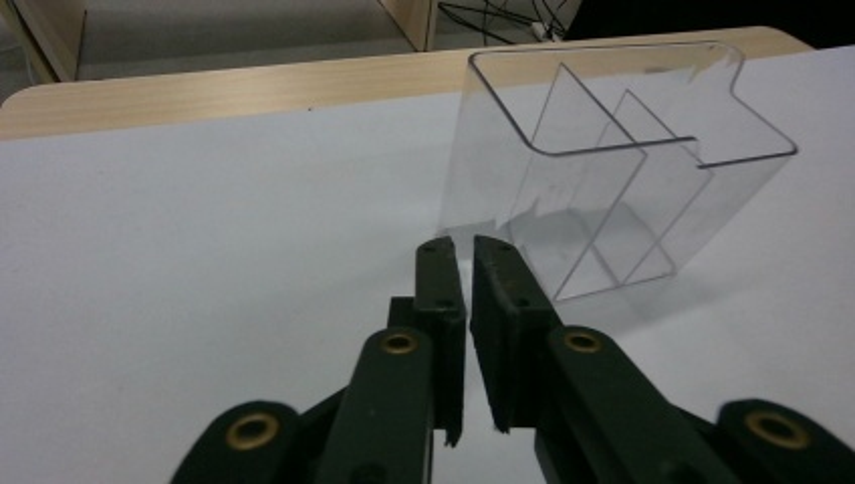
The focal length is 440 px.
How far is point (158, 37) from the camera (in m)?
1.620
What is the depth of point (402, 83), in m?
0.374
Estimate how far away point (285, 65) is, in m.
0.374
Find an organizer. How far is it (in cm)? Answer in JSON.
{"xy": [616, 154], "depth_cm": 15.0}
